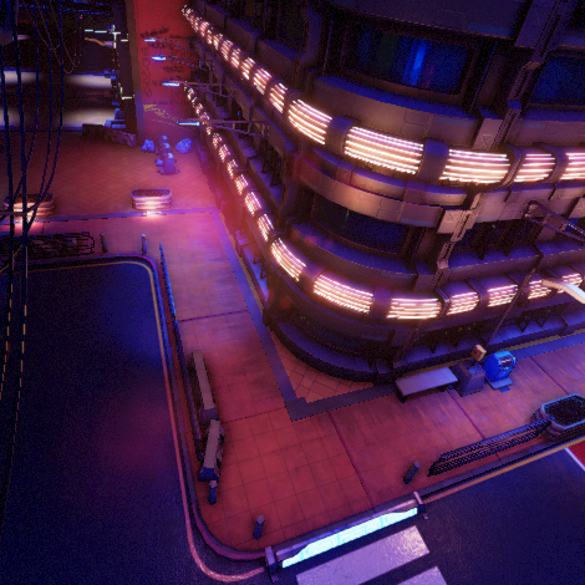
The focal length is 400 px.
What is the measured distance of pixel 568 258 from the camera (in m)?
15.0

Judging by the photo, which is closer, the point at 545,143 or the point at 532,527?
the point at 545,143

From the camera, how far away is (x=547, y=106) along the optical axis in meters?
10.4

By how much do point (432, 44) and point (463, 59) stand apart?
0.82 metres

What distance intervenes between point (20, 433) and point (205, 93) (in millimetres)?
20309

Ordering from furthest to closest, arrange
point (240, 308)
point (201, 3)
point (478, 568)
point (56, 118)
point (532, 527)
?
point (56, 118) > point (201, 3) > point (240, 308) > point (532, 527) > point (478, 568)

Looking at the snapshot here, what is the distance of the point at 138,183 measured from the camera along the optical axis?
25047 millimetres

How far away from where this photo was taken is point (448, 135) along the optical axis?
9.36m

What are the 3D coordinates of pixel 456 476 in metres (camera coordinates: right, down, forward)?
(5.30, 5.86, 13.36)

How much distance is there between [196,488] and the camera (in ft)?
39.3

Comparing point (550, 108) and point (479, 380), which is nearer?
point (550, 108)

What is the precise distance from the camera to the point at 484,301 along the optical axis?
13.0m

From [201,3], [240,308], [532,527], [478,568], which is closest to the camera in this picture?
[478,568]

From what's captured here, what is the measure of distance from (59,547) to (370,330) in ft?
34.6

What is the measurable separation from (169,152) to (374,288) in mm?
20946

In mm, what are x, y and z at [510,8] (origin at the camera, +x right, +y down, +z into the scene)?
(4437, -5783, 7674)

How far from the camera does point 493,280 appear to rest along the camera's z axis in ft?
45.0

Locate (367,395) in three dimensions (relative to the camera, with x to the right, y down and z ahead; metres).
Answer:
(2.82, 3.77, 15.21)

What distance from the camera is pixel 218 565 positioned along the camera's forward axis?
1086 centimetres

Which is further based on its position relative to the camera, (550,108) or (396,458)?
(396,458)

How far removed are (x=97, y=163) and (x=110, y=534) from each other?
23119mm

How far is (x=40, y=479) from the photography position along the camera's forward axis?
11759mm

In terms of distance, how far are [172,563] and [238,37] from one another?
61.0ft
